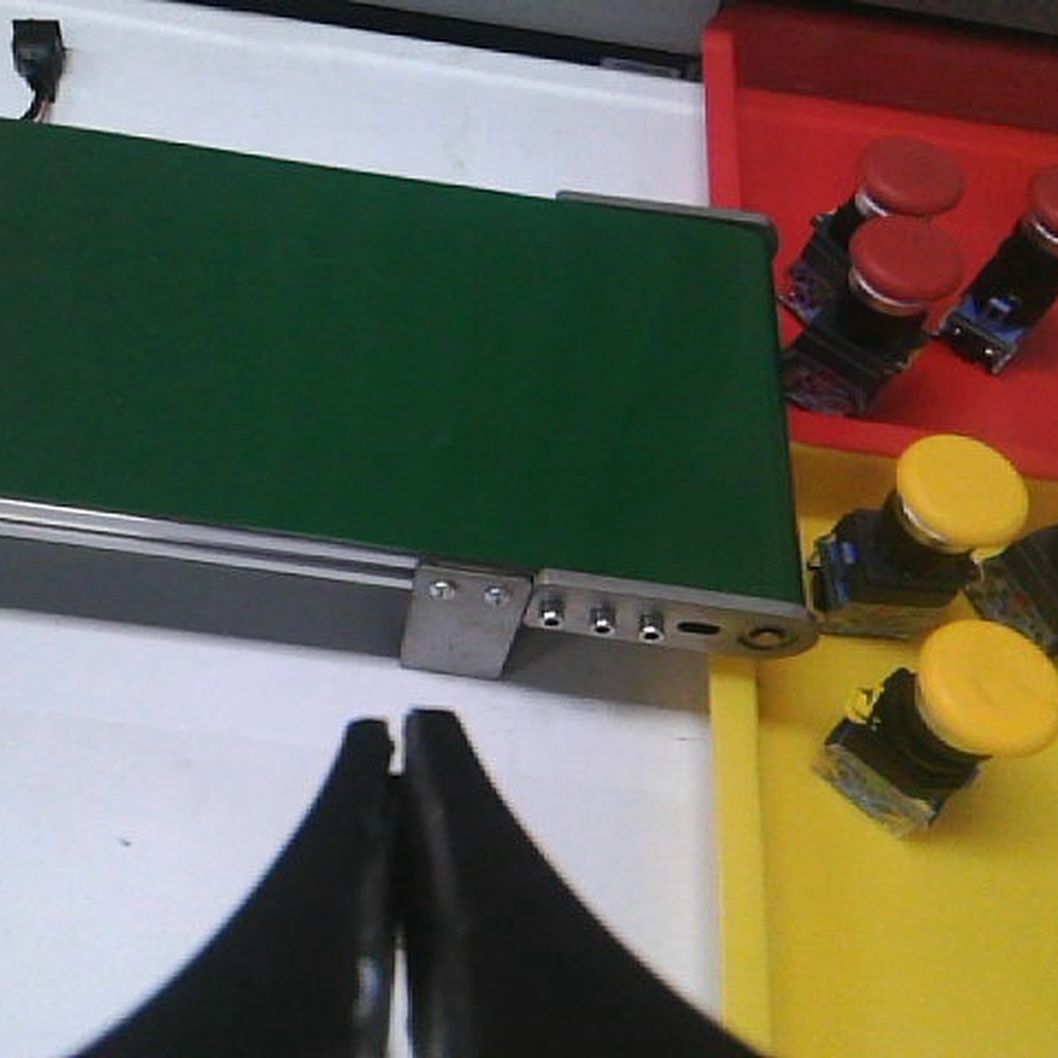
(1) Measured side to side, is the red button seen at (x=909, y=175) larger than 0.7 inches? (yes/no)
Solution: Yes
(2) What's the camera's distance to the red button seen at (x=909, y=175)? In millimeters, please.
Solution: 387 millimeters
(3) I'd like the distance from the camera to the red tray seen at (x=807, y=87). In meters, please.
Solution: 0.528 meters
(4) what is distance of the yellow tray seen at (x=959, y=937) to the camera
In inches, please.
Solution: 12.7 inches
